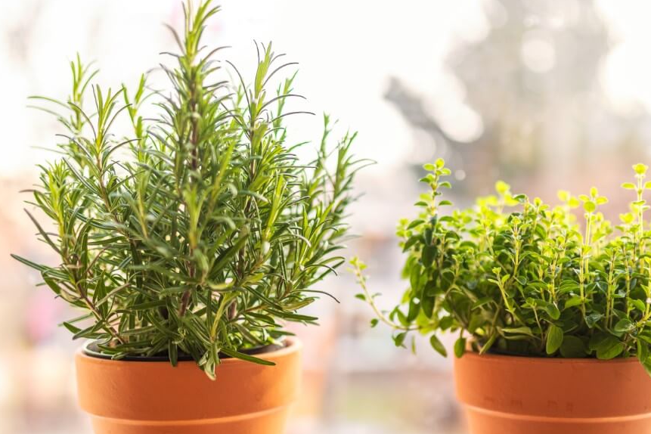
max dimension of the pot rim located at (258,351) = 131 mm
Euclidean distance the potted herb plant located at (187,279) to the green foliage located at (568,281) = 211 mm
